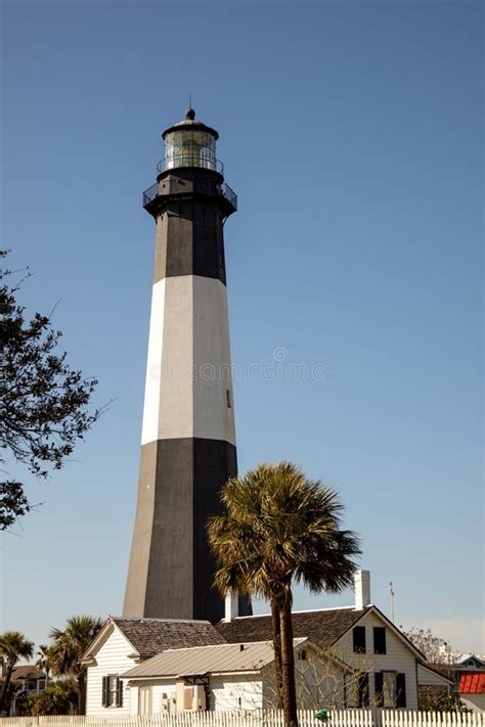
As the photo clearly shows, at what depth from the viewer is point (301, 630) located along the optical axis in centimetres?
3809

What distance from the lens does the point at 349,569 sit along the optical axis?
28094mm

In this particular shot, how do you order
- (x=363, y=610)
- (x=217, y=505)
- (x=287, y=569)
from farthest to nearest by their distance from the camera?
(x=217, y=505), (x=363, y=610), (x=287, y=569)

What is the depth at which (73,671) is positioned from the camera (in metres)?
48.0

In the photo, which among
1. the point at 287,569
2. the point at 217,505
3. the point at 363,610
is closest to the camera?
the point at 287,569

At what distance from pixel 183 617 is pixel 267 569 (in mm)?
16315

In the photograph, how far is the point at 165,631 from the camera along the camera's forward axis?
1547 inches

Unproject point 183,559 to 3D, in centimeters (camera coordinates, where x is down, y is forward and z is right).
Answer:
(815, 4328, -244)

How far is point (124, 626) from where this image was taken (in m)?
38.5

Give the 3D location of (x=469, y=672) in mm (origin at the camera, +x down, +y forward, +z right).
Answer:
(16439, 55500, 12057)

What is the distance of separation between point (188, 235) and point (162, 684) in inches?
826

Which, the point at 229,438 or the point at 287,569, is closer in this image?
the point at 287,569

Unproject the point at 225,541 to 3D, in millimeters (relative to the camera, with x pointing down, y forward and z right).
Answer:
(4840, 28359, -459)

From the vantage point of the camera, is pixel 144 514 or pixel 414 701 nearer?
pixel 414 701

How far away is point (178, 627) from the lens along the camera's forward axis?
40.1 meters

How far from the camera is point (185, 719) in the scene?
29.4m

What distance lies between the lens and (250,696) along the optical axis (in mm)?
31906

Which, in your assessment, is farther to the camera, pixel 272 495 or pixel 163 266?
pixel 163 266

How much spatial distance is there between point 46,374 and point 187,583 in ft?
82.8

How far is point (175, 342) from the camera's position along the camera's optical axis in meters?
46.7

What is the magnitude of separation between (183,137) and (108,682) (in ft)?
84.5

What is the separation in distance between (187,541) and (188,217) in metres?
15.1

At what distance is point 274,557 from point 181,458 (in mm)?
17670
